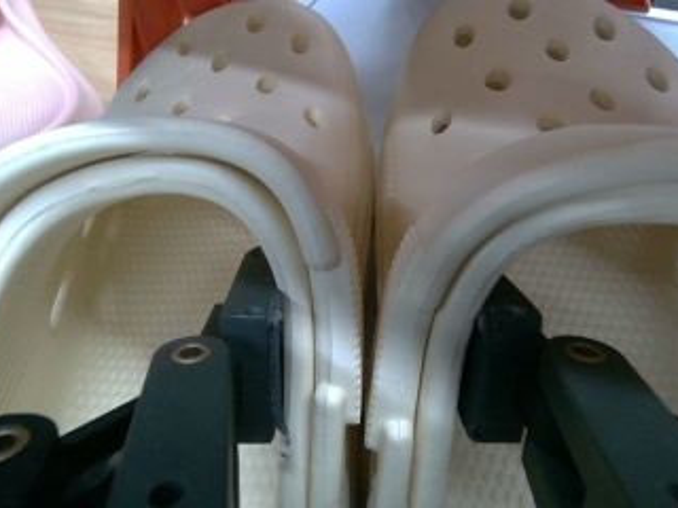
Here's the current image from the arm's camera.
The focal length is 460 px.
Tell me the distance between the spot at (96,443) and the spot at (229,193). Answer in m. A rough figure will do.
=> about 0.04 m
What depth would a depth sensor at the camera report for the spot at (325,460), in m? A rough figure will do.
=> about 0.08 m
Q: distance between the spot at (325,460) and the spot at (551,206), in m? A rough figure will do.
=> about 0.06 m
In this photo, does the spot at (102,291) lie less than 0.1 m from the point the shot was taken from?
=> no
